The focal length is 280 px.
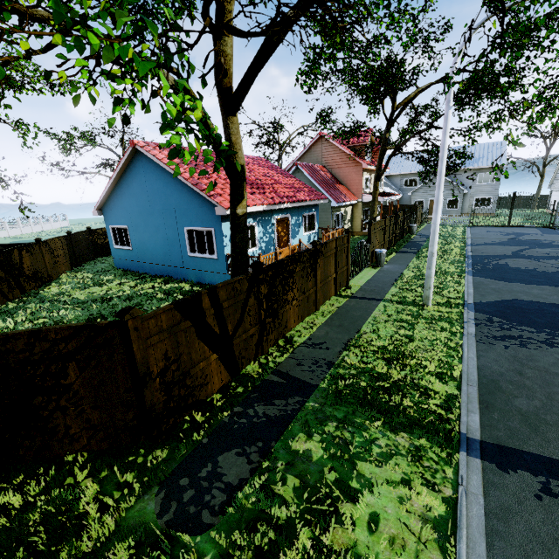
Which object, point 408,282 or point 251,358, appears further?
point 408,282

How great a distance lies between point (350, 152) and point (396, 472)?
25818 mm

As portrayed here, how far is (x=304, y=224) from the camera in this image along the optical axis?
61.4 feet

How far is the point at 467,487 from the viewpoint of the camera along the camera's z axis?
4.26 m

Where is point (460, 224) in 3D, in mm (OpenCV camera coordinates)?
(20243, -6195, 31219)

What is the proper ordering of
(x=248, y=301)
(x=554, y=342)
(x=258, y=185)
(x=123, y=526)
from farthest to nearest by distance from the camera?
(x=258, y=185) > (x=554, y=342) > (x=248, y=301) > (x=123, y=526)

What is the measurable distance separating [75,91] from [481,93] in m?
17.2

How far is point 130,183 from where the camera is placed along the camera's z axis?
49.3ft

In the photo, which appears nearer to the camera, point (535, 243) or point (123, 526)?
point (123, 526)

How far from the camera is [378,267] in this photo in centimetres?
1598

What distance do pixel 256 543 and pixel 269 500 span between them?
0.49m

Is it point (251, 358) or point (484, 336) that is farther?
point (484, 336)

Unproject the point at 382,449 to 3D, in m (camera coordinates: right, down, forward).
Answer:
(1.77, 2.93, 4.82)

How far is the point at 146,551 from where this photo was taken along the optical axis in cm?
363

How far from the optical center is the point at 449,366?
23.2 ft

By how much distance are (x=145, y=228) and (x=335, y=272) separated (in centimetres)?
1072

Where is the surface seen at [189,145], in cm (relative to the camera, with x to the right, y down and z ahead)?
(-87, -129, 268)

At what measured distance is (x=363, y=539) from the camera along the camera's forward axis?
12.0ft

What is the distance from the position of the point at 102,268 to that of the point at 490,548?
21.4 meters

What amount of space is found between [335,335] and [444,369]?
9.66 feet

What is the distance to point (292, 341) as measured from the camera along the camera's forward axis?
8.47 metres

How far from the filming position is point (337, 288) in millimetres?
12117

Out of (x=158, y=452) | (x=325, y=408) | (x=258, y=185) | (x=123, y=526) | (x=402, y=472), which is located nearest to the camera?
(x=123, y=526)
